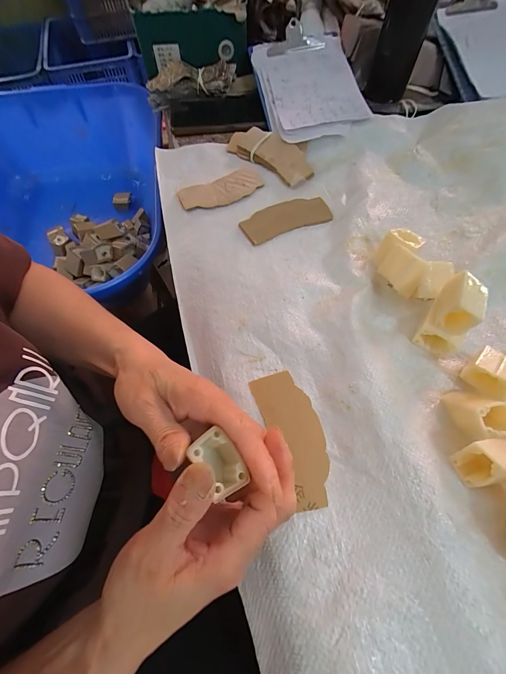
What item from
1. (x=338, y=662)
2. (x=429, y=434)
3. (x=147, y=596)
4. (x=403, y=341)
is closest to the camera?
(x=147, y=596)

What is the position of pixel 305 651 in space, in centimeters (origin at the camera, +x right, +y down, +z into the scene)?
(3.5, 20.7, 19.3)

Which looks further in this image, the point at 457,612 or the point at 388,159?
the point at 388,159

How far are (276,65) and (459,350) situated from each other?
499 mm

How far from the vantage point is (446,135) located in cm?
42.7

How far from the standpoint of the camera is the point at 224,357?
0.944ft

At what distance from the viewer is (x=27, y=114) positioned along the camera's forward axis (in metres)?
0.693

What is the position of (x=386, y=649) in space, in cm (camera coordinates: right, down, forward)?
(8.6, 20.1, 18.9)

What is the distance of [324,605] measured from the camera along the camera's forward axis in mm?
201

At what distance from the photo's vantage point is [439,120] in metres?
0.443

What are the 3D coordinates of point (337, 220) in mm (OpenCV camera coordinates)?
(104, -143, 361)

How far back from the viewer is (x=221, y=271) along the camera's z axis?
1.065 feet

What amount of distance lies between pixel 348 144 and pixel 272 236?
0.666 ft

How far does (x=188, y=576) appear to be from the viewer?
14.9 centimetres

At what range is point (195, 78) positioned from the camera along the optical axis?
1.527 ft

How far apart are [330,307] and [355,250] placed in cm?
8.3

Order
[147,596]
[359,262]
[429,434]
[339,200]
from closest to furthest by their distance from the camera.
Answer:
[147,596] → [429,434] → [359,262] → [339,200]

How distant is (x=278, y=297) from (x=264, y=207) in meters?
0.144

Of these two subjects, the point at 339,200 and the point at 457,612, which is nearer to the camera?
the point at 457,612

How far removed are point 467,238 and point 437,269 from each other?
0.108 meters

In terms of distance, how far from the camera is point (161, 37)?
0.442 m

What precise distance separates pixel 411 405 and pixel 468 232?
242 millimetres
